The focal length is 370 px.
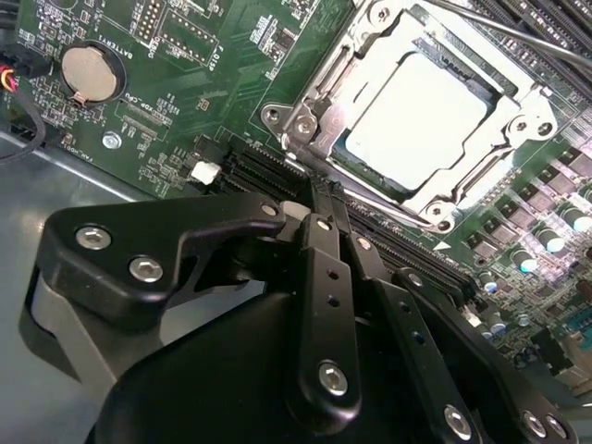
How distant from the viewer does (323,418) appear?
0.06m

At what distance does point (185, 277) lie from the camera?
9.2 centimetres

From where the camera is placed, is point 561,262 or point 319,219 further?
point 561,262

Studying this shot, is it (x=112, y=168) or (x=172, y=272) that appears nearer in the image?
(x=172, y=272)

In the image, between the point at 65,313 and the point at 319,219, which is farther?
the point at 319,219

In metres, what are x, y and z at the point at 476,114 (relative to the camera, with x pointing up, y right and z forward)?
(0.040, 0.068, 0.137)

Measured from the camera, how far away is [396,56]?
12.7 centimetres

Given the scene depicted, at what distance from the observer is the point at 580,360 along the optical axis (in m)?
0.20

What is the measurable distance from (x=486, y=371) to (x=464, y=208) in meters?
0.09

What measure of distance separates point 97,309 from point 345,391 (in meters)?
0.05

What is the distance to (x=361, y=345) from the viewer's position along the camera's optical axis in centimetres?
8.4

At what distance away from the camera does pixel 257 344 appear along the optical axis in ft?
0.23

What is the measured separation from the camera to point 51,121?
15.2 centimetres

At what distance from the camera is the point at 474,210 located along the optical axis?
6.57 inches

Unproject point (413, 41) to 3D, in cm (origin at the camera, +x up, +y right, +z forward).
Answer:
(6.2, 4.2, 12.7)

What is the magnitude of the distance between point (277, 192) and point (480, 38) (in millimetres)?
95

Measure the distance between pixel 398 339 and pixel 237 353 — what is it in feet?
0.12
